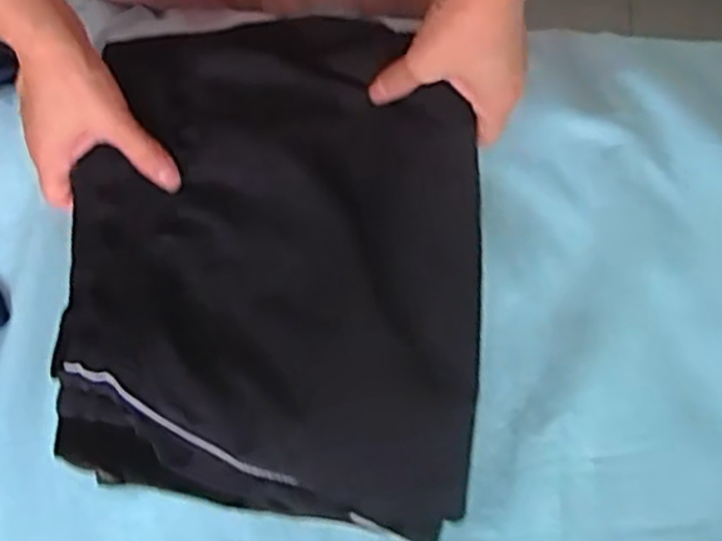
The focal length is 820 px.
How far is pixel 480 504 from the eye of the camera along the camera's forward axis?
506mm

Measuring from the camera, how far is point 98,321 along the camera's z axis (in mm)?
475

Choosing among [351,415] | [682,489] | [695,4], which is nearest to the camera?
[351,415]

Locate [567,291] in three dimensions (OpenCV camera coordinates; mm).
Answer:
(129, 13, 538)

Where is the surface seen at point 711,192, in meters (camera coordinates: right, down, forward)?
(0.222, -0.050, 0.555)

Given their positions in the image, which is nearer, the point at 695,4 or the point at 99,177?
the point at 99,177

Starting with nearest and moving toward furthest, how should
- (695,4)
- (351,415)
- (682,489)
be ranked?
1. (351,415)
2. (682,489)
3. (695,4)

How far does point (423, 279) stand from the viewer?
49.2 centimetres

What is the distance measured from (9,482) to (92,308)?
0.119 meters

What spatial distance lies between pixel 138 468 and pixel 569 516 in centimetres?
25.7

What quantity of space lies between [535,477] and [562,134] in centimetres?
22.5

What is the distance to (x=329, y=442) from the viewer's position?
1.509 feet

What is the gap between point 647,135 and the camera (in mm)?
568

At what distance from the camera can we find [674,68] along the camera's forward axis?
0.618 meters

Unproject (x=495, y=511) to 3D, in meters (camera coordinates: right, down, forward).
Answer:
(0.079, 0.144, 0.504)

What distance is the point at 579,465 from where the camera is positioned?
512 mm

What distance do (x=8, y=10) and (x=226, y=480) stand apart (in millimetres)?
287

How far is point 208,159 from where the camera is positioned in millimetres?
510

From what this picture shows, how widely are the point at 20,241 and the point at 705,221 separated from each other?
0.443 metres

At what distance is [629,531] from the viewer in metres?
0.506

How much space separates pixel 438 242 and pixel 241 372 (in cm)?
14.1

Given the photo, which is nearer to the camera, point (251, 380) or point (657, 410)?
point (251, 380)

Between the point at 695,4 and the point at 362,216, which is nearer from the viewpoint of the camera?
the point at 362,216
